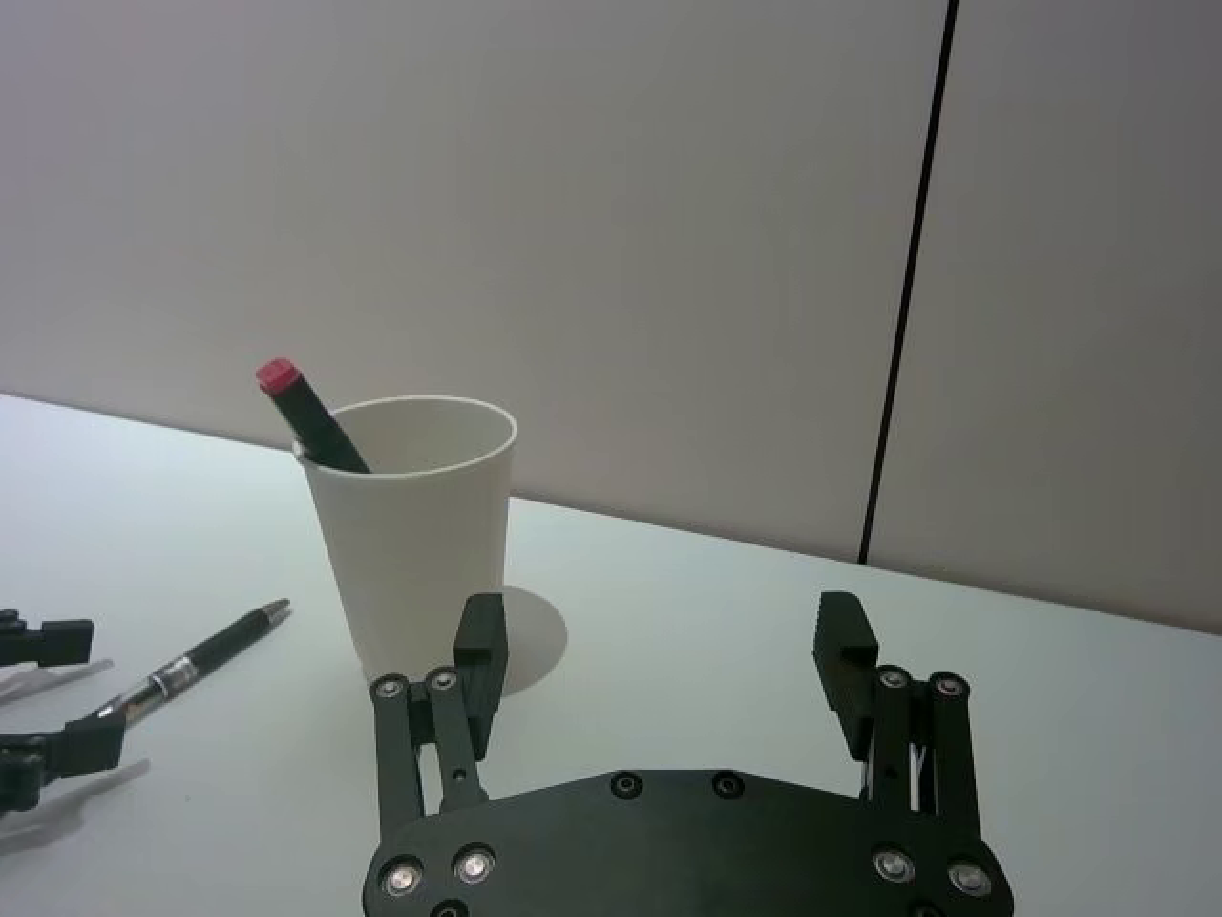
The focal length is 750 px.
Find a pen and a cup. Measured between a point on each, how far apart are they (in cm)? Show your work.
Pen: at (319, 434), depth ≈ 27.0 cm
Cup: at (413, 530), depth ≈ 28.0 cm
Gap across the image ≈ 4.7 cm
Depth gap = 28.0 - 27.0 = 1.0 cm
Straight-line distance = √(gap across the image² + depth gap²) = √(4.7² + 1.0²) = 4.8 cm
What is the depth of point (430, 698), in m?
0.147
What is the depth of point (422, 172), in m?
0.444
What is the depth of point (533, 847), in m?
0.106
